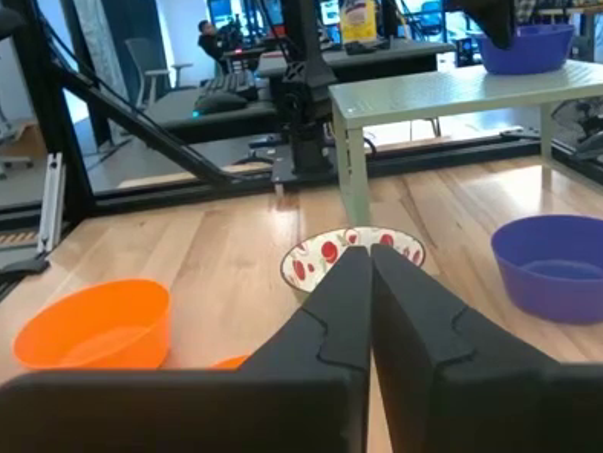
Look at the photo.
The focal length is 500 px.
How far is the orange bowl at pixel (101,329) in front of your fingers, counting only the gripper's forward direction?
10.7 in
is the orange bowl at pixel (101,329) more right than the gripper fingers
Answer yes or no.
no
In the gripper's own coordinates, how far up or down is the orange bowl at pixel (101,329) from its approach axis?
8.9 in down
